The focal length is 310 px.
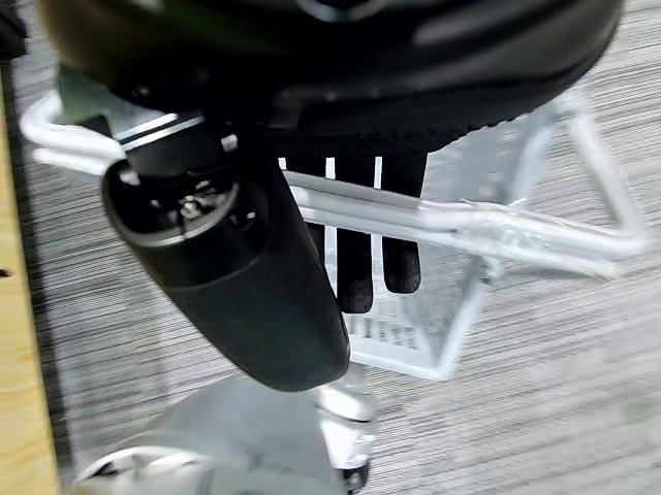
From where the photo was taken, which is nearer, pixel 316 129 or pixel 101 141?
pixel 316 129

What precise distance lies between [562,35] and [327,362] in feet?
0.26

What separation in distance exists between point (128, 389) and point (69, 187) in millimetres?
456

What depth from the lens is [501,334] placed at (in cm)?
59.3

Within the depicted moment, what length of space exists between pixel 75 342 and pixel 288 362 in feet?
2.57

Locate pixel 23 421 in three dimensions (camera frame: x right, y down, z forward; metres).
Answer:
(-0.487, 0.263, 0.490)

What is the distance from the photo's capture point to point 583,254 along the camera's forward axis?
138mm

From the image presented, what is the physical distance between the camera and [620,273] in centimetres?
59.0

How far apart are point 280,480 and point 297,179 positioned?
182 mm

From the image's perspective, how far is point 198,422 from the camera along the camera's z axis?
20.2 cm

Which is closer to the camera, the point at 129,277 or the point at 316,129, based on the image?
the point at 316,129

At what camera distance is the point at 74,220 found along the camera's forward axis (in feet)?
2.23

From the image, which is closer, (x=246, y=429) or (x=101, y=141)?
(x=101, y=141)

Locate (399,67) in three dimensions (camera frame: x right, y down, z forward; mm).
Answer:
(10, -28, 46)

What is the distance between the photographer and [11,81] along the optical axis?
665mm

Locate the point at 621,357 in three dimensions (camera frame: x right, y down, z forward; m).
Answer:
(0.541, 0.186, 0.571)

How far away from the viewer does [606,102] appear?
0.63 metres

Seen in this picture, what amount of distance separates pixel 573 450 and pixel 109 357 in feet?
2.96

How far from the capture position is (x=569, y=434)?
0.56 metres

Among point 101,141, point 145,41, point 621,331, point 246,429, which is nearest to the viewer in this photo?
point 145,41

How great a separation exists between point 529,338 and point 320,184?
641 mm

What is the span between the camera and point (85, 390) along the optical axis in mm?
634

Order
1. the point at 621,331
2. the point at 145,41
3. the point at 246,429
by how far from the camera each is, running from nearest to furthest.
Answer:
1. the point at 145,41
2. the point at 246,429
3. the point at 621,331
